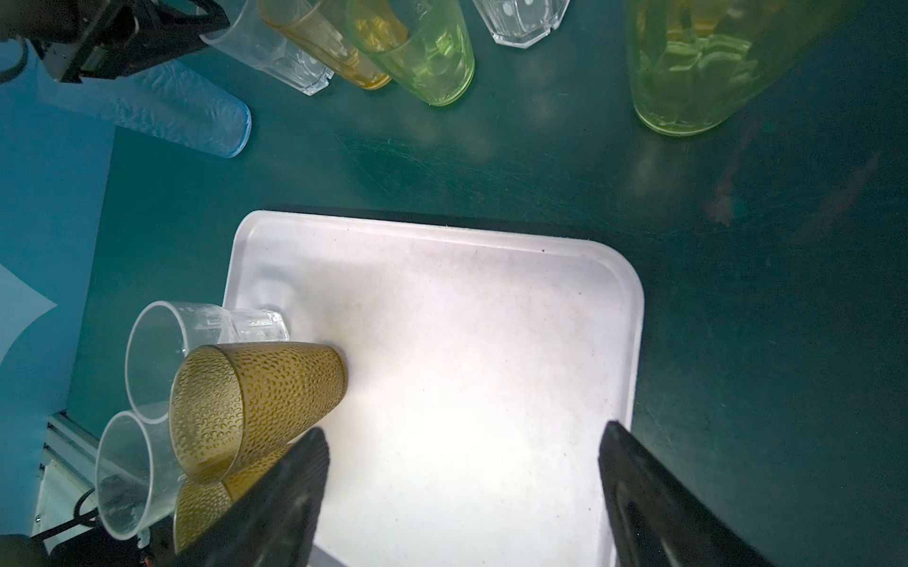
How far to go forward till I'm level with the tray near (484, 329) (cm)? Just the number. 12.3
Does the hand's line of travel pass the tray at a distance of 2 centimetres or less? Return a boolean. false
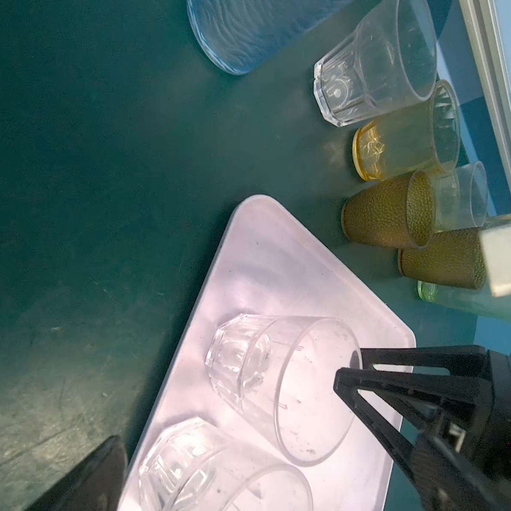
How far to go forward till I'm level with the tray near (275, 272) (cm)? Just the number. 17.4
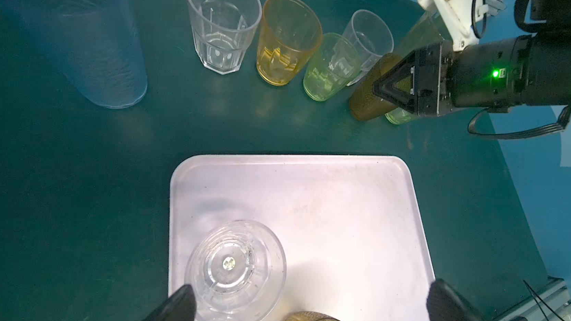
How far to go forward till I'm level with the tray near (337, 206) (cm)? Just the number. 22.2
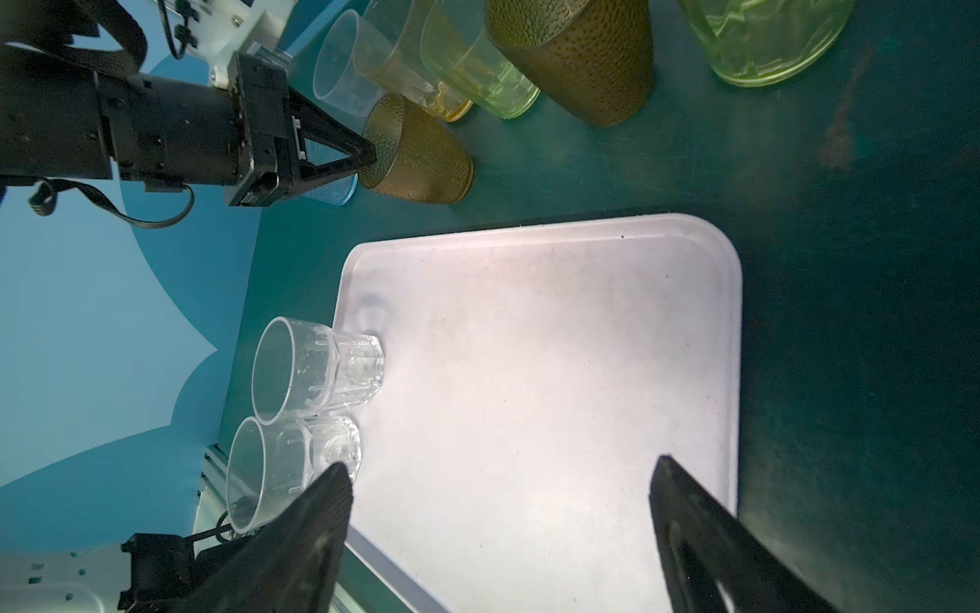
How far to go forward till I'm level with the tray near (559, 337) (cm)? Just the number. 12.8
